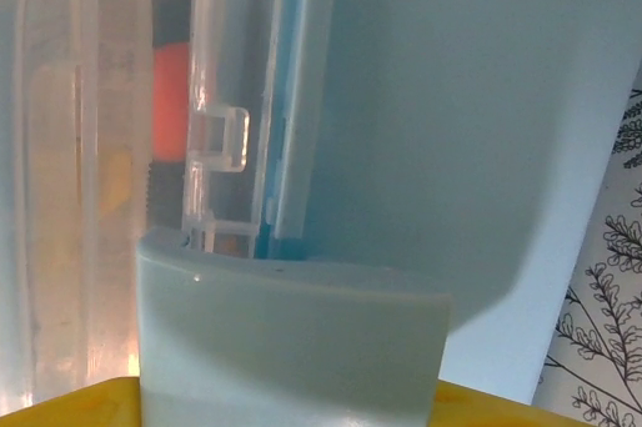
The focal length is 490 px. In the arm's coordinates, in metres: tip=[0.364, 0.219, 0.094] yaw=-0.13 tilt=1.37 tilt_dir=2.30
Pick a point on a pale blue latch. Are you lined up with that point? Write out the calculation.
Pale blue latch: at (287, 338)
Spot straight below the gripper: (596, 379)
Error right in the image ≈ 0.026 m (measured in the arm's xy plane; from this camera angle, the point appears left of the landing spot)
Error up in the image ≈ 0.010 m
Image right, in the arm's axes = (cos(yaw), sin(yaw)) = (cos(-0.13), sin(-0.13)) = (0.992, -0.130)
Image up, in the arm's axes = (-sin(yaw), cos(yaw)) = (0.130, 0.992)
Move = error right × image right + error up × image up = 0.026 × (0.992, -0.130) + 0.010 × (0.130, 0.992) = (0.027, 0.007) m
Target = tip + move = (0.364, 0.219) + (0.027, 0.007) = (0.391, 0.226) m
Length of the move = √(0.027² + 0.007²) = 0.028 m
Lined up (within 0.02 m)? 0.028 ≥ 0.02, so no
